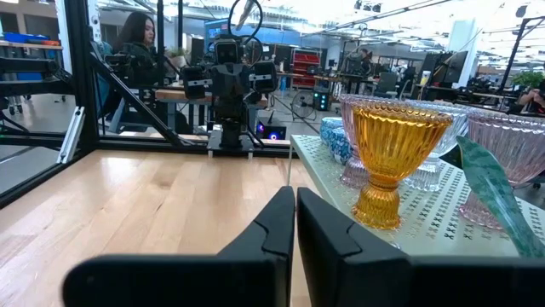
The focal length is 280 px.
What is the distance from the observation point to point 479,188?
6.67 inches

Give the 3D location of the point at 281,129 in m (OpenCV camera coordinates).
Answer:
(0.106, -0.235, 2.861)

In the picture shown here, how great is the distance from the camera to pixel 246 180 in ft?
2.025

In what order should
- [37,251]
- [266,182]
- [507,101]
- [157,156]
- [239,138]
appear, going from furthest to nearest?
[507,101], [239,138], [157,156], [266,182], [37,251]

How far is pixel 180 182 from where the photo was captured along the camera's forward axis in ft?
1.890

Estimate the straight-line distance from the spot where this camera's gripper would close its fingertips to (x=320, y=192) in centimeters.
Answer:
19.4

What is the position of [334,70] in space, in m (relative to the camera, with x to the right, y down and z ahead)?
(1.122, -1.449, 4.901)

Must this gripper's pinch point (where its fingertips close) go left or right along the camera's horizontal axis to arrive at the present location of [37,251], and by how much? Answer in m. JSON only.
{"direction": "left", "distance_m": 0.306}

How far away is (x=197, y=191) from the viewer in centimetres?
54.2

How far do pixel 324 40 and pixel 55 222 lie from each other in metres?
5.010

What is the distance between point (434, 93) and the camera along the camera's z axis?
3803 millimetres

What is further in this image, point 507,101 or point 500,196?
point 507,101

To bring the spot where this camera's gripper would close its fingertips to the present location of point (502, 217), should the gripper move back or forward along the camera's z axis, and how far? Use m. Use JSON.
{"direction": "forward", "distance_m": 0.047}

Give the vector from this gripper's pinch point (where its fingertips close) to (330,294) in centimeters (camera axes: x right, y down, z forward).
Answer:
(0.4, 1.6, -4.2)

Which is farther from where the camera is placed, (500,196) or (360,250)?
(500,196)

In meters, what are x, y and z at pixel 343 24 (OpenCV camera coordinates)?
(1.233, -2.169, 4.675)

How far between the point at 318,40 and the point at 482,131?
5.009 meters

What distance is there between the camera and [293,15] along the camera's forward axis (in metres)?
4.607

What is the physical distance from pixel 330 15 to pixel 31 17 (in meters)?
4.601

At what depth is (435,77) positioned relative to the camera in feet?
12.723

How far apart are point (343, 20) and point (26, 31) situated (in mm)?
4914

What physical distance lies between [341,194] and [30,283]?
350 mm

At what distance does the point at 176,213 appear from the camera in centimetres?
46.1

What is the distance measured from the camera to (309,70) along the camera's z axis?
4.840 metres

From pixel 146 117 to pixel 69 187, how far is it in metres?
0.254

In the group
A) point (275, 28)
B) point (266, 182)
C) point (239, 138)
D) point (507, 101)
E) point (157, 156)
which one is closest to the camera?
point (266, 182)
